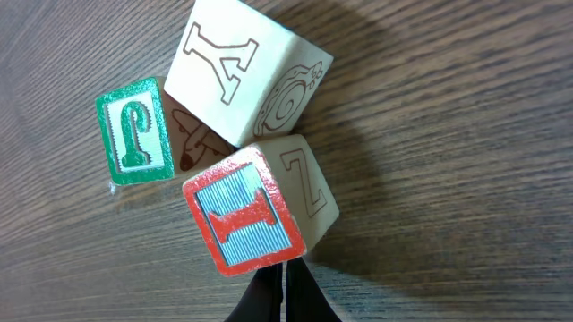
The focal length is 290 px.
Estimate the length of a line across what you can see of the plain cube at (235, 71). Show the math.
Real size ≈ 3.8 cm
Edge pixels: (181, 39), (301, 111)
Apparent size = √((301 − 181)² + (111 − 39)²) = 140 px
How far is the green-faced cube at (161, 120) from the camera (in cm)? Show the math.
Real size ≈ 2.8 cm
Edge pixels: (152, 77), (174, 175)
Apparent size = √((174 − 152)² + (175 − 77)²) = 100 px
Depth = focal length × real size ÷ apparent size = 290 × 2.8 ÷ 100 = 8.1 cm
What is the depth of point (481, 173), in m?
0.076
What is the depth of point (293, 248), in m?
0.073
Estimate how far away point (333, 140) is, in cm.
9.2
